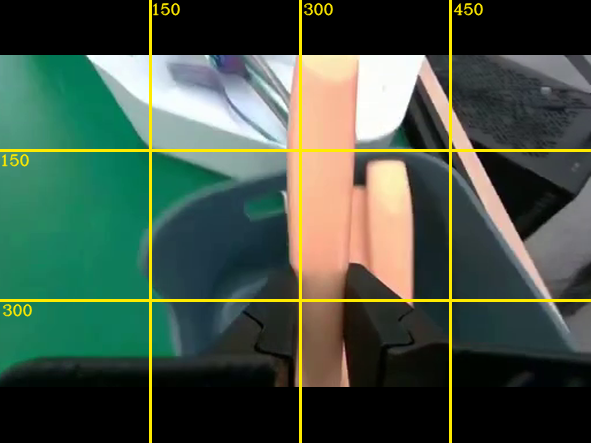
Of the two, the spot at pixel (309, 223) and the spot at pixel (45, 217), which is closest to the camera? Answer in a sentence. Between the spot at pixel (45, 217) and the spot at pixel (309, 223), the nearer to the camera turns out to be the spot at pixel (309, 223).
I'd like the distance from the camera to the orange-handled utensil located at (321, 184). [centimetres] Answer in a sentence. From the viewpoint of this photo, the orange-handled utensil located at (321, 184) is 9.9cm away.
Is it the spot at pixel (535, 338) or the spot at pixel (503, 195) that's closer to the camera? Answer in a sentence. Depth-wise, of the spot at pixel (535, 338) and the spot at pixel (503, 195), the nearer is the spot at pixel (535, 338).
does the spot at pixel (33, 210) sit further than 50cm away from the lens Nope
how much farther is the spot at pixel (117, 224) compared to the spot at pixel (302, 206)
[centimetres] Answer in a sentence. Taking the spot at pixel (302, 206) as the reference, the spot at pixel (117, 224) is farther away by 14.9cm.
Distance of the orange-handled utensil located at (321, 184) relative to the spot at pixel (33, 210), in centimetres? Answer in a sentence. The estimated distance from the orange-handled utensil located at (321, 184) to the spot at pixel (33, 210) is 24.8cm.
